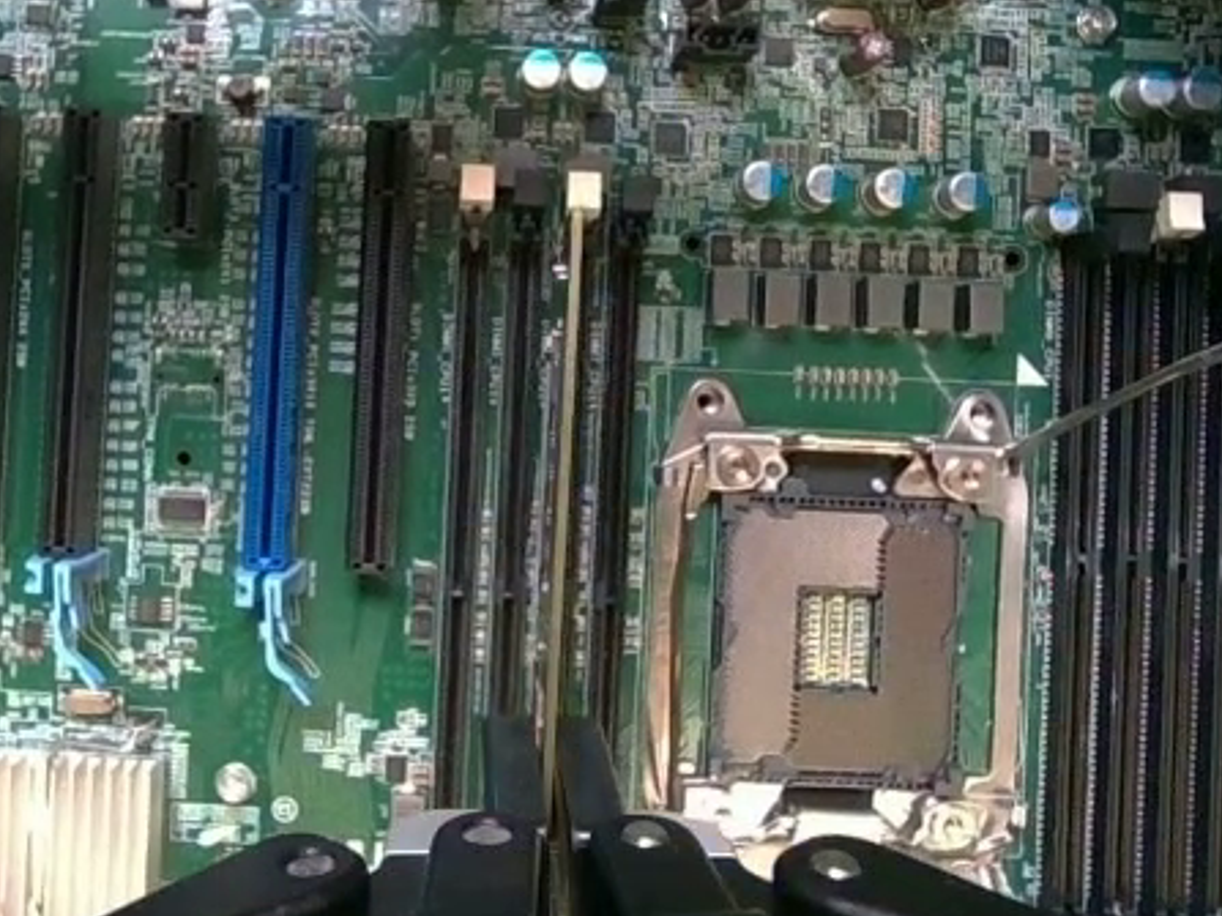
**I need the width of the bare CPU socket.**
Somewhere near 1.9in.

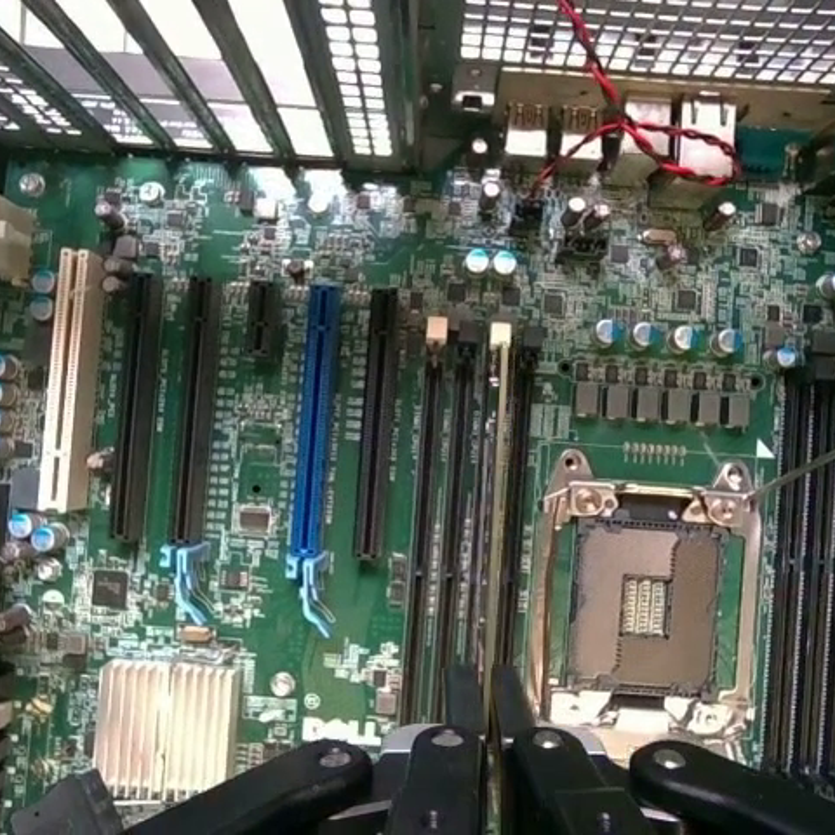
**I need the width of the square metal processor socket.**
Somewhere near 1.9in.

